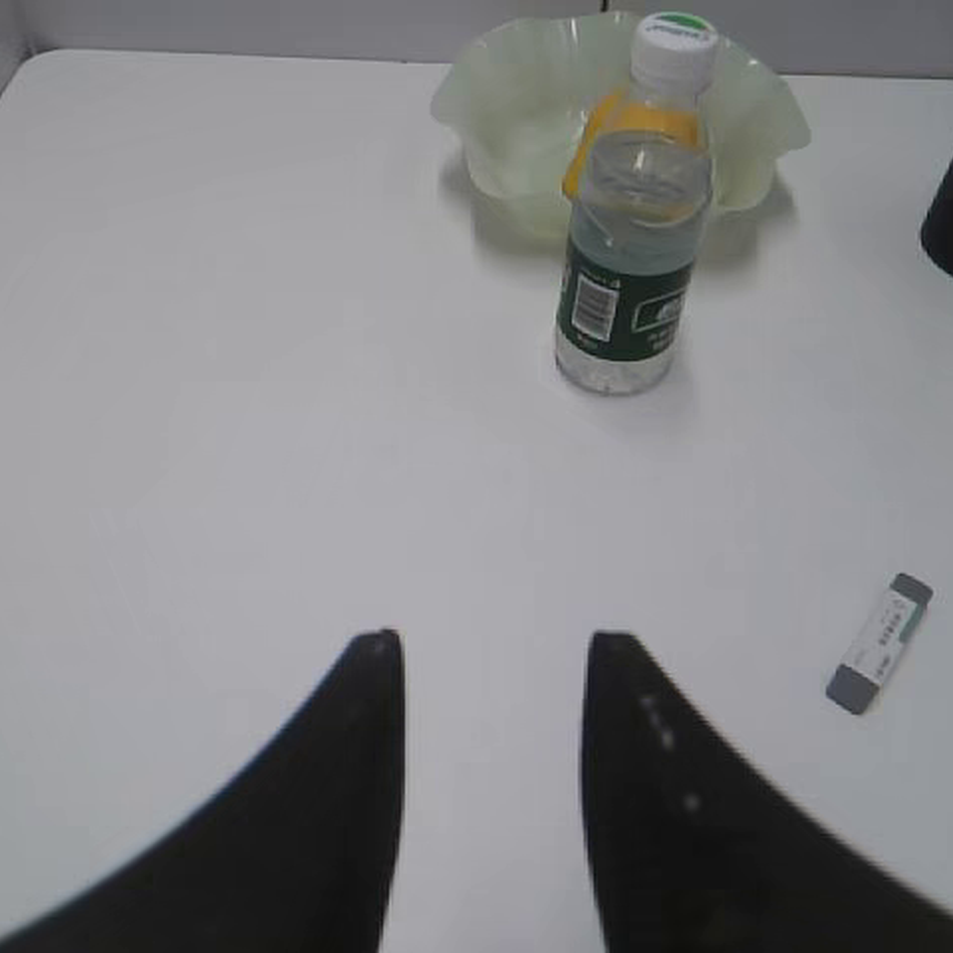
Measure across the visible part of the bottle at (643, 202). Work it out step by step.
True span ≈ 5.6 cm
Edge pixels: (573, 198), (706, 207)
Apparent span = √((706 - 573)² + (207 - 198)²) = 133 px
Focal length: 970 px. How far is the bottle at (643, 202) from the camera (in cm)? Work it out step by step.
Distance = focal length × true span / apparent span = 970 × 5.6 / 133 = 40.8 cm
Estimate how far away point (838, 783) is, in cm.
35.3
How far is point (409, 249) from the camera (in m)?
0.545
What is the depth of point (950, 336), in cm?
51.0
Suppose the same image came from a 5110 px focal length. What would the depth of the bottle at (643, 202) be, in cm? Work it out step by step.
Distance = focal length × true span / apparent span = 5110 × 5.6 / 133 = 215.2 cm
